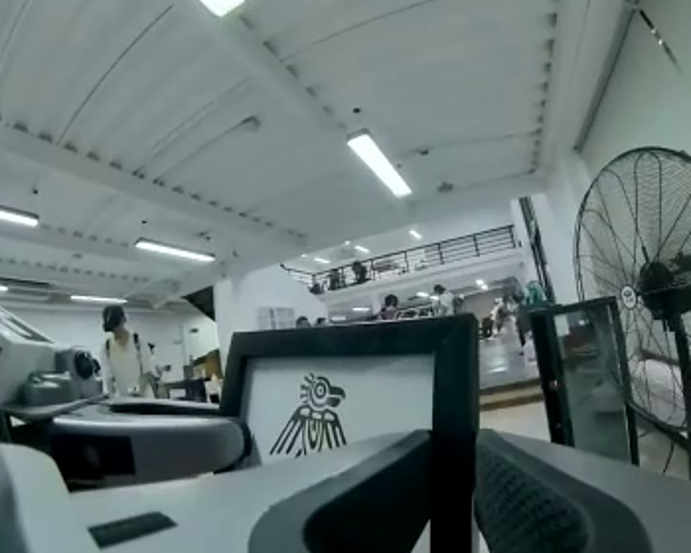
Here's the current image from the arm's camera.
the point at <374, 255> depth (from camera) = 5.06m
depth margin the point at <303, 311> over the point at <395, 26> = 3.68m
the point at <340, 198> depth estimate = 3.86m
